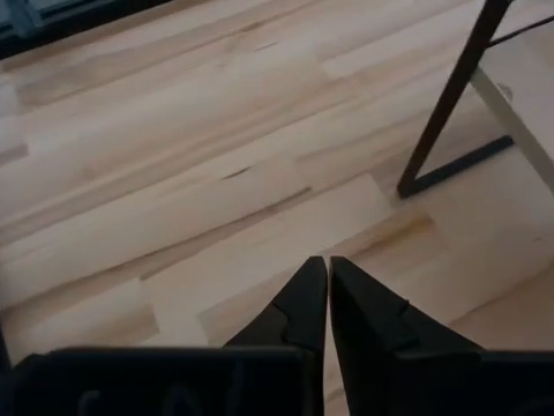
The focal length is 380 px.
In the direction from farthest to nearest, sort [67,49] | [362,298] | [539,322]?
1. [67,49]
2. [539,322]
3. [362,298]

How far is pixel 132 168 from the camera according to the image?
1.033ft

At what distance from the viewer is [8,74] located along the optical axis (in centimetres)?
34.6

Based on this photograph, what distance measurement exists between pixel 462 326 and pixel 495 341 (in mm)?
26

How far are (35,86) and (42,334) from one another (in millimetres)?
216

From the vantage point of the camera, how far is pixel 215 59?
0.350 metres

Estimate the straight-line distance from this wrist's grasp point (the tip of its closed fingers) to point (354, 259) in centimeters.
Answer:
18.5

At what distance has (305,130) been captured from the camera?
323 mm

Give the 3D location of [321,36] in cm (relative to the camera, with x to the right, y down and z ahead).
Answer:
(4.2, -16.2, 35.1)

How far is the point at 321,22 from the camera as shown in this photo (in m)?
0.355

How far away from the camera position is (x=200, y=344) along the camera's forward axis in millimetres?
270

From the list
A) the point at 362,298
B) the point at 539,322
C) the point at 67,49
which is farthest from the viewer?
the point at 67,49

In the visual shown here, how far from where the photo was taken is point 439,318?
0.272 m

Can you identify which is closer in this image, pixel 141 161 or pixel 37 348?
pixel 37 348

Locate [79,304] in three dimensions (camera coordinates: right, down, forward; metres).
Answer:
(-0.146, 0.071, 0.280)

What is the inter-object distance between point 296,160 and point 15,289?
0.774ft

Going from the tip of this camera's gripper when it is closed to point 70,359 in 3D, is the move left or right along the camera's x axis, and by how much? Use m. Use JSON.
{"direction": "left", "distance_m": 0.034}

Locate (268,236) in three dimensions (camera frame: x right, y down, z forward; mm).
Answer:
(-6, 22, 295)

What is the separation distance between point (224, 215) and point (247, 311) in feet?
0.252

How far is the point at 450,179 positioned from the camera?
306mm

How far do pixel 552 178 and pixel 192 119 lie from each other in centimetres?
26.7

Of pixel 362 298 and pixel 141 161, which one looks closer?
pixel 362 298

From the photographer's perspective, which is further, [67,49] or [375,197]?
[67,49]

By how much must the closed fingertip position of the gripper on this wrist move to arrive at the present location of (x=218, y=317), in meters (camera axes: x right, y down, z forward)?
(-0.058, 0.060, 0.168)

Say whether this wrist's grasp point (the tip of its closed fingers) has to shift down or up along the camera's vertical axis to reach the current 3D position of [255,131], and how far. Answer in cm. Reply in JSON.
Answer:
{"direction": "up", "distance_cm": 8.6}

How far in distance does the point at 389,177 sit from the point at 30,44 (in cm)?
34.5

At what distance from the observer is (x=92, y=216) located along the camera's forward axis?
0.302m
